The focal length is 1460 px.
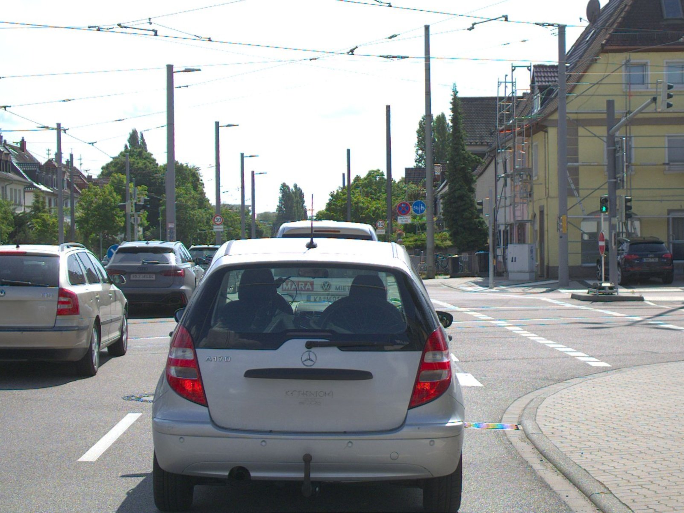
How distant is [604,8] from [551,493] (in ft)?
191

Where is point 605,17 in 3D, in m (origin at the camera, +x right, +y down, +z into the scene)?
(11.77, -10.60, 65.44)

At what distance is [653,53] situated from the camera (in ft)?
186

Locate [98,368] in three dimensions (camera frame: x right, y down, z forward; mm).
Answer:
(-2635, 1209, 15882)

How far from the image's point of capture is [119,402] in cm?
1397

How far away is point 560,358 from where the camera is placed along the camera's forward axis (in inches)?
773

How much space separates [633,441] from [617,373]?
6698 millimetres

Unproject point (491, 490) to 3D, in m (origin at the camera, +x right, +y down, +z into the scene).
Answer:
(0.96, 1.49, 9.38)

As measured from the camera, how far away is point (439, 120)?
62637 mm

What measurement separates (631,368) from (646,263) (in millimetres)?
32795

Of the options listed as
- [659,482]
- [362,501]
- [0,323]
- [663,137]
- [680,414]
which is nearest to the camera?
[362,501]

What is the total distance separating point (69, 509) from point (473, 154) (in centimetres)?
6999

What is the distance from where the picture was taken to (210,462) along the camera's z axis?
24.7ft

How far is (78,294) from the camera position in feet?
50.0

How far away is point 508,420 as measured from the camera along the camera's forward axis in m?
13.3

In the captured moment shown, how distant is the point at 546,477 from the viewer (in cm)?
1004

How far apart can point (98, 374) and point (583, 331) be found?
11105 millimetres

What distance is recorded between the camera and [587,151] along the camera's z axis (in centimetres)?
5683

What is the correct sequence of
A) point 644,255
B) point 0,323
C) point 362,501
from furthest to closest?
point 644,255, point 0,323, point 362,501

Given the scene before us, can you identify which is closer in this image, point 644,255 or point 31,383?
point 31,383

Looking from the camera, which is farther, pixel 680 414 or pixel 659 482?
pixel 680 414

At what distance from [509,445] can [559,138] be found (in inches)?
1855

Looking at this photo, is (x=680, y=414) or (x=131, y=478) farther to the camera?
(x=680, y=414)
